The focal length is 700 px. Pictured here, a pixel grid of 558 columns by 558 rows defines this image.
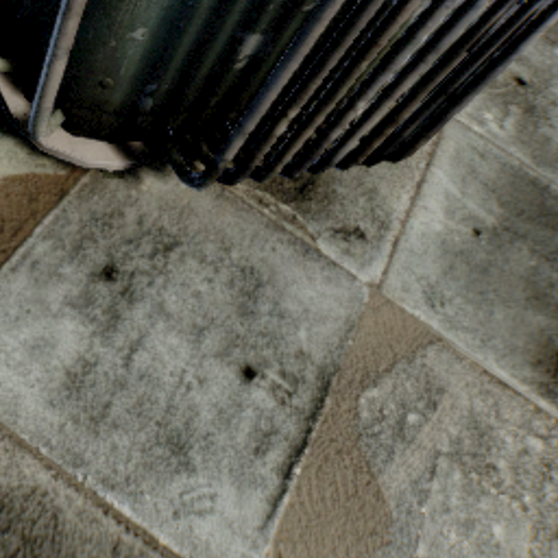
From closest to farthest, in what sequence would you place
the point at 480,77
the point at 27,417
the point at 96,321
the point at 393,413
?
1. the point at 27,417
2. the point at 96,321
3. the point at 480,77
4. the point at 393,413

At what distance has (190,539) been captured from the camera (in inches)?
134

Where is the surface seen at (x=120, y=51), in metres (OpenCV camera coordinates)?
(-0.79, -1.13, 3.28)

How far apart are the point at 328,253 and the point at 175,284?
3.59 ft

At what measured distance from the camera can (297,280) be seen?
4373 millimetres

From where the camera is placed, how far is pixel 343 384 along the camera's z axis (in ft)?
13.8

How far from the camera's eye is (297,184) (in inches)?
186

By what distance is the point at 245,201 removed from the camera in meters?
4.46

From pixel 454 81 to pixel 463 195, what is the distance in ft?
5.63

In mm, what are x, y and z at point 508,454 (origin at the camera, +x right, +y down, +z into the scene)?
(1239, 955, 4528)

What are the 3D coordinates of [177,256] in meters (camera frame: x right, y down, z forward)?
(-0.61, -0.14, 4.04)

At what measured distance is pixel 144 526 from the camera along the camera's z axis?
10.9 feet

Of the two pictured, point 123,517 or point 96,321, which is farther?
point 96,321

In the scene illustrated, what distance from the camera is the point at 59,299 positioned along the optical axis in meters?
3.58

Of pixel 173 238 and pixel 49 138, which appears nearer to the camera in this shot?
pixel 49 138

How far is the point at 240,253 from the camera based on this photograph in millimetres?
4260

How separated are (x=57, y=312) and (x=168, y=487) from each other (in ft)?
3.30

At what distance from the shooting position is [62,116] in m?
3.72

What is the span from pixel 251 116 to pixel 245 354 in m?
1.39

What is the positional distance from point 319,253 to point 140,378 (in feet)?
4.88

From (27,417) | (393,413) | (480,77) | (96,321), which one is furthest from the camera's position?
(393,413)

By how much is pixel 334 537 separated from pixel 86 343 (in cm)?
154

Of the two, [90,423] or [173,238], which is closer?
[90,423]
